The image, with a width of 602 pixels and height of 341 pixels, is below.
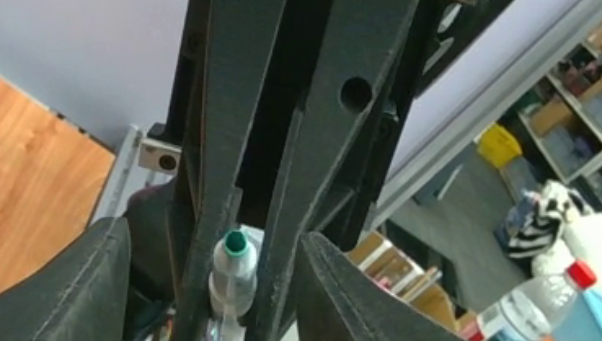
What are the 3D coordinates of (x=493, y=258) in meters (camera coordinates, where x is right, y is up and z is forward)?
(1.102, -0.512, 4.300)

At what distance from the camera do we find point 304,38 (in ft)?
0.612

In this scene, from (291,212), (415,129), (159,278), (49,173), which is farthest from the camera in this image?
(415,129)

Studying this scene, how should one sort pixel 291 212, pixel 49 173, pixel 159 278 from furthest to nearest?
pixel 49 173 → pixel 159 278 → pixel 291 212

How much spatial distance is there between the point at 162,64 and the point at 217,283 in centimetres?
67.5

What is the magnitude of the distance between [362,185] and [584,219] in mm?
4566

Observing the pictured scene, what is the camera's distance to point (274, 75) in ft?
0.613

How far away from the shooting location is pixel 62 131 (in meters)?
0.729

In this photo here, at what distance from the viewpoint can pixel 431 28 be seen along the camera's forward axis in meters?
0.211

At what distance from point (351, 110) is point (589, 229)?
456.7 centimetres

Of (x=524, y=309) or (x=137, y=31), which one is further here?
(x=524, y=309)

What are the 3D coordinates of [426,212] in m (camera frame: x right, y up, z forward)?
(0.682, -0.234, 4.067)

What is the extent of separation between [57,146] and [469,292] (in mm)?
3206

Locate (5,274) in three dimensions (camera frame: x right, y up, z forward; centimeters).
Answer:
(-23.6, -8.4, 53.9)

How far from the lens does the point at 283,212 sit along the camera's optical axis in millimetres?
170

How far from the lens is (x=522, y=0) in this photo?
0.762 metres

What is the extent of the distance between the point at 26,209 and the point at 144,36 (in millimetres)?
266

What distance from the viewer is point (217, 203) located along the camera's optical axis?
0.560ft

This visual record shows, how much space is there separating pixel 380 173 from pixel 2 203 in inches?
18.47

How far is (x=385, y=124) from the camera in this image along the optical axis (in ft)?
0.692

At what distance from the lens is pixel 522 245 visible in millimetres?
4469

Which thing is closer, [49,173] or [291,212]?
[291,212]
